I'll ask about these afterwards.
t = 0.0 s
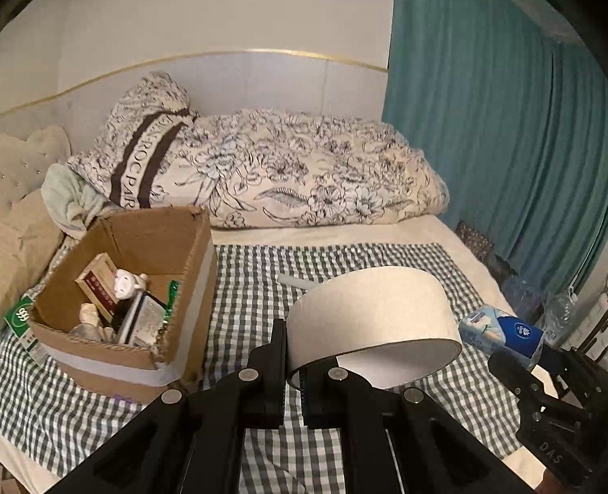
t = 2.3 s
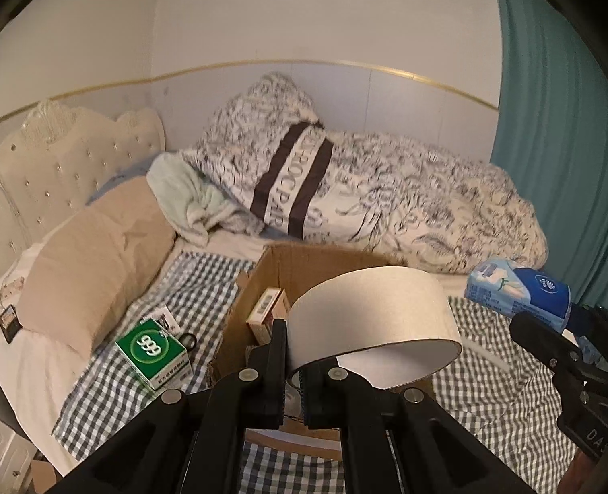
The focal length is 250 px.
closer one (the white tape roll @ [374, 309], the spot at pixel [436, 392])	The white tape roll @ [374, 309].
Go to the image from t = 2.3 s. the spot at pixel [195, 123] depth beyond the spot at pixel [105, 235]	83 cm.
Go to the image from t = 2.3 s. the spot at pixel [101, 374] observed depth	27 cm.
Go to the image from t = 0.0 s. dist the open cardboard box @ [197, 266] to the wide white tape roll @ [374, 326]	26 cm.
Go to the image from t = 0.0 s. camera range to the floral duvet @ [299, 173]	63 cm.
